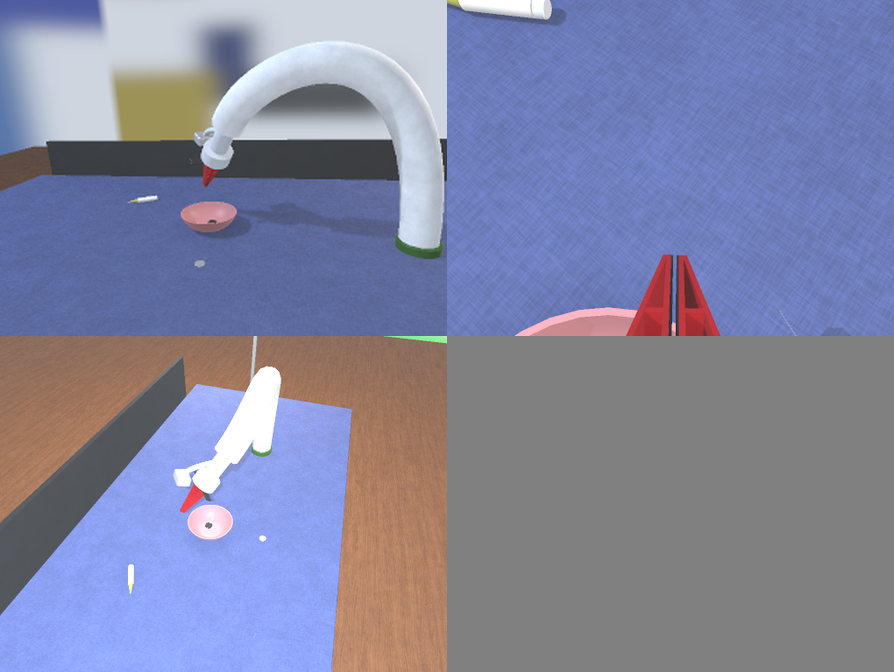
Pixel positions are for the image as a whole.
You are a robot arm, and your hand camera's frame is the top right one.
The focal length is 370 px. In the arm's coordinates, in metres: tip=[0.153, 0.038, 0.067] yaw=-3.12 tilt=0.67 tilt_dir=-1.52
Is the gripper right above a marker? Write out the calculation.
Marker: at (508, 7)
Going straight down, the gripper lands at: (678, 287)
Gap right in the picture ≈ -0.120 m
Gap up in the picture ≈ 0.184 m
Picture right, in the arm's axes = (cos(yaw), sin(yaw)) = (cos(-3.12), sin(-3.12)) = (-1.000, -0.022)
Picture up, in the arm's axes = (-sin(yaw), cos(yaw)) = (0.022, -1.000)
Move = gap right · picture right + gap up · picture up = -0.120 · (-1.000, -0.022) + 0.184 · (0.022, -1.000) = (0.124, -0.181) m
Target = tip + move = (0.153, 0.038) + (0.124, -0.181) = (0.277, -0.143) m
Length of the move = √(0.124² + (-0.181)²) = 0.219 m
Lined up (within 0.02 m)? 0.219 ≥ 0.02, so no
